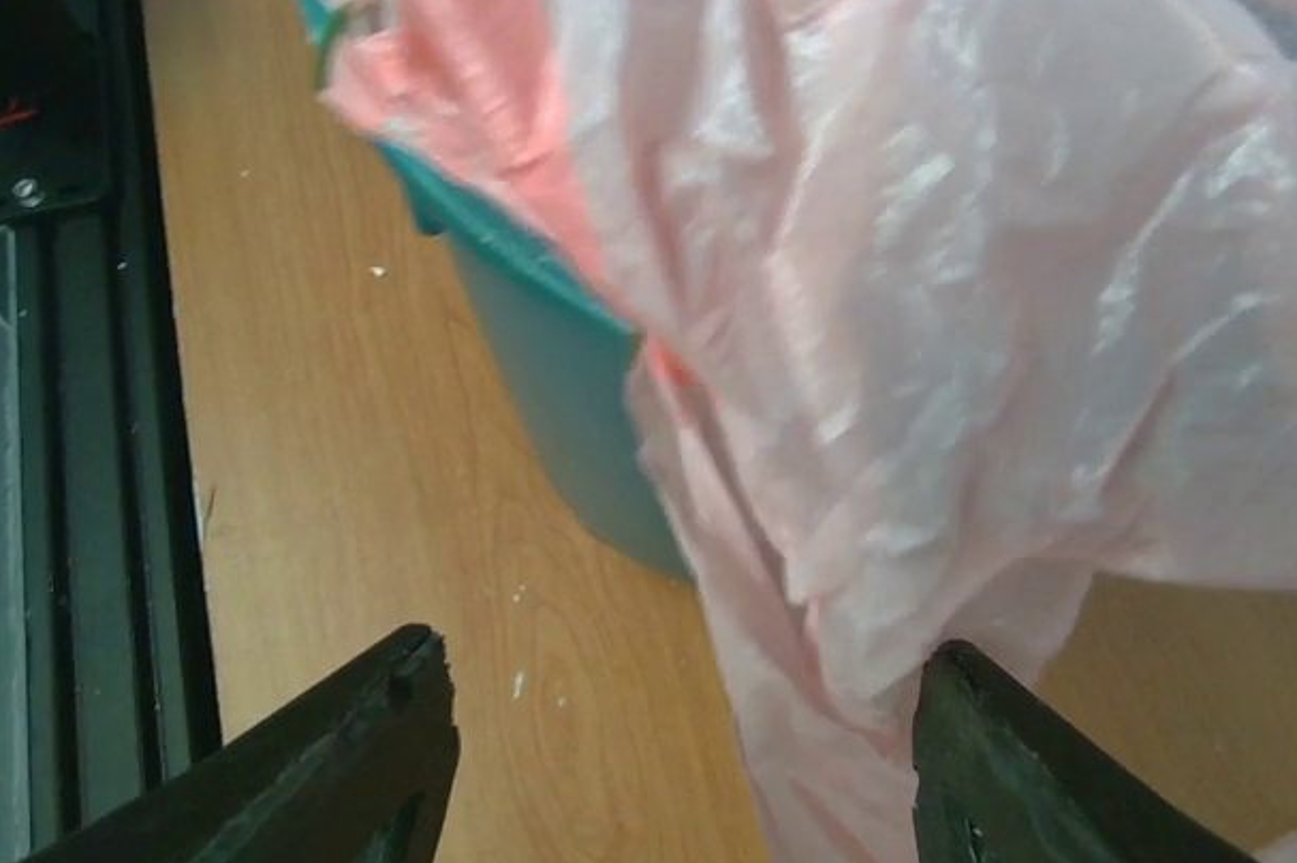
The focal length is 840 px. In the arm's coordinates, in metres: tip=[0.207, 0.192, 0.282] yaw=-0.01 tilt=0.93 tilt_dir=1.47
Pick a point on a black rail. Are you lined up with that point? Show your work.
Black rail: at (63, 302)
Going straight down, the gripper lands at: (622, 746)
Offset right in the picture: about -0.273 m
Offset up in the picture: about 0.192 m
Picture right, in the arm's axes = (cos(yaw), sin(yaw)) = (cos(-0.01), sin(-0.01)) = (1.000, -0.010)
Picture up, in the arm's axes = (-sin(yaw), cos(yaw)) = (0.010, 1.000)
Move = offset right * picture right + offset up * picture up = -0.273 * (1.000, -0.010) + 0.192 * (0.010, 1.000) = (-0.271, 0.195) m
Target = tip + move = (0.207, 0.192) + (-0.271, 0.195) = (-0.064, 0.387) m
Distance to move = sqrt((-0.271)^2 + 0.195^2) = 0.334 m
Lined up (within 0.02 m)? 0.334 >= 0.02, so no
